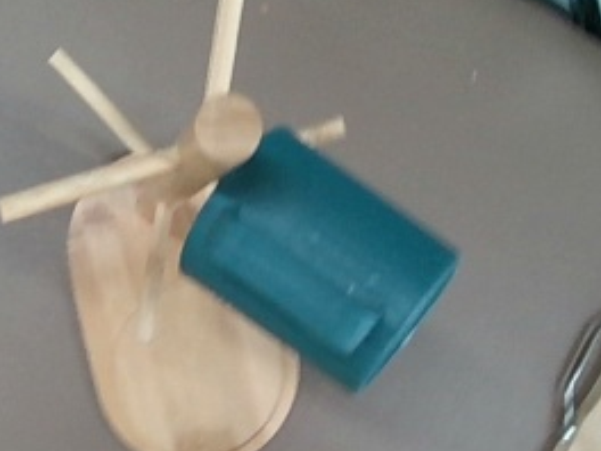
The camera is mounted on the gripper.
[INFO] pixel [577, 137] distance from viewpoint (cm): 68.3
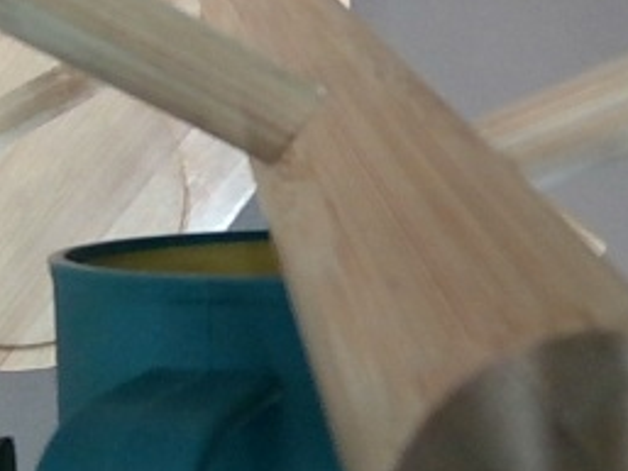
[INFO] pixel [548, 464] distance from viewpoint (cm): 5.6
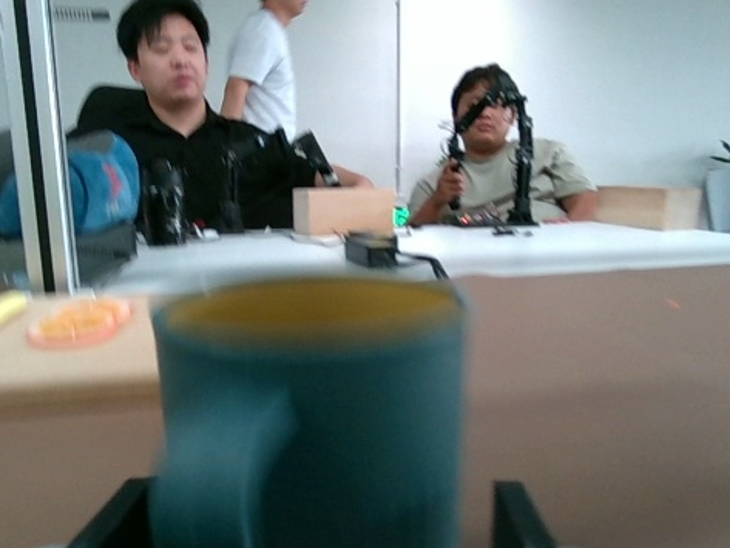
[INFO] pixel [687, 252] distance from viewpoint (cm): 99.3
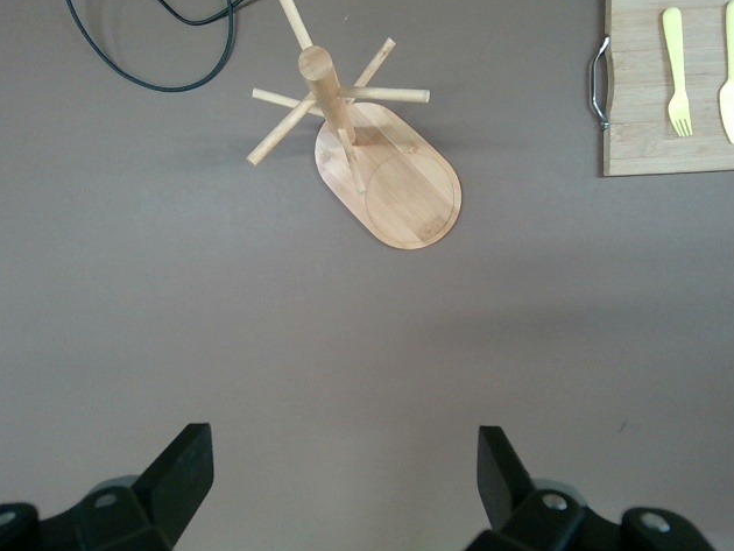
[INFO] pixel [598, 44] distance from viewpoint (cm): 58.7
